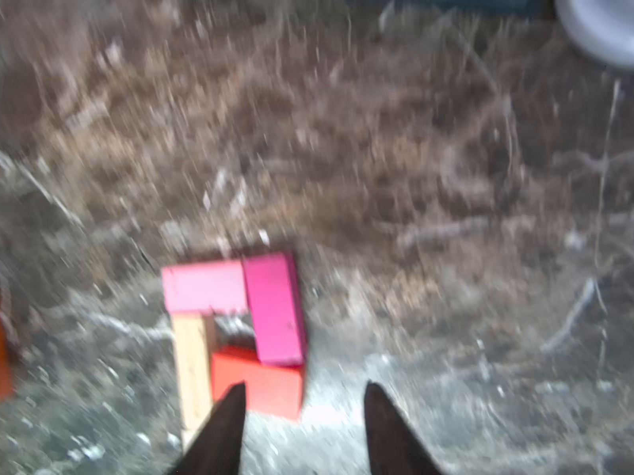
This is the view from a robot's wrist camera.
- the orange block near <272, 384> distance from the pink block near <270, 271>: 6.5cm
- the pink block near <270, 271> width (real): 3.1cm
